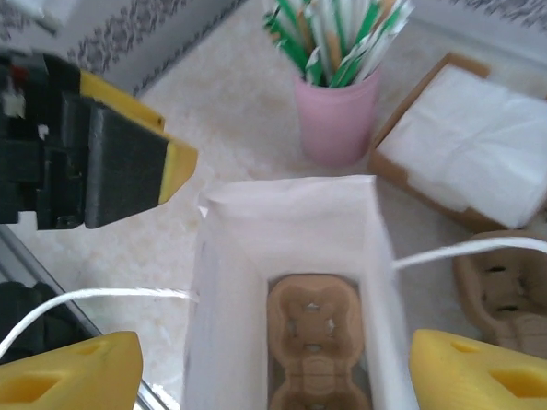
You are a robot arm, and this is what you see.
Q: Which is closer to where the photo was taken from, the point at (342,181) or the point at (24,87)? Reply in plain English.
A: The point at (24,87).
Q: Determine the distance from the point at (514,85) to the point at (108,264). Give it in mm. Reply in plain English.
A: 675 millimetres or so.
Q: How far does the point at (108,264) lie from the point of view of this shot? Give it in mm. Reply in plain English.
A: Estimated at 526 millimetres.
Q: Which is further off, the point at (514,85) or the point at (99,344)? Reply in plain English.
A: The point at (514,85) is the more distant one.
